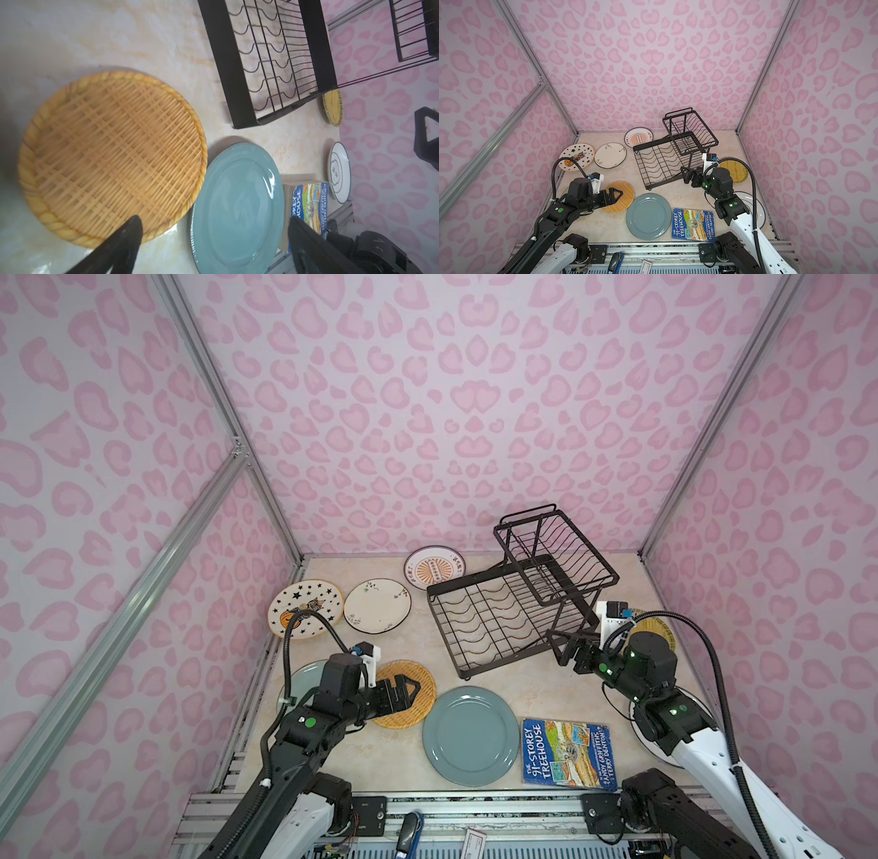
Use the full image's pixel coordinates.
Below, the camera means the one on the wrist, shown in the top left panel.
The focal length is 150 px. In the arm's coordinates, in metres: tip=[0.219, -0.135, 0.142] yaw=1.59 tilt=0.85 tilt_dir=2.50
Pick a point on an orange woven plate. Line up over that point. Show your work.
Orange woven plate: at (111, 154)
Going straight down, the gripper lands at: (157, 196)
Error right in the image ≈ -0.050 m
Error up in the image ≈ 0.046 m
Image right, in the arm's axes = (cos(yaw), sin(yaw)) = (cos(1.59), sin(1.59)) = (-0.019, 1.000)
Image up, in the arm's axes = (-sin(yaw), cos(yaw)) = (-1.000, -0.019)
Move = error right * image right + error up * image up = -0.050 * (-0.019, 1.000) + 0.046 * (-1.000, -0.019) = (-0.045, -0.051) m
Goal = tip + move = (0.219, -0.135) + (-0.045, -0.051) = (0.174, -0.186) m
Distance to move = sqrt((-0.045)^2 + (-0.051)^2) = 0.068 m
Lined up before the move (within 0.02 m)? 0.068 >= 0.02, so no
